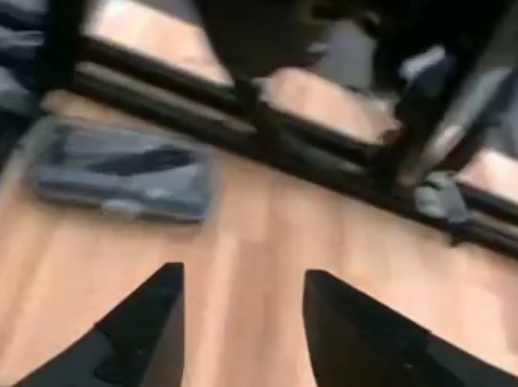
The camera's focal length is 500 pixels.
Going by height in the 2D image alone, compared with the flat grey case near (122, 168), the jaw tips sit lower.
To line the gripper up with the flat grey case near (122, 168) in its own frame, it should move 7.6 cm left and 6.3 cm down.
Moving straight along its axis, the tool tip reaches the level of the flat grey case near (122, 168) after 30.0 cm.
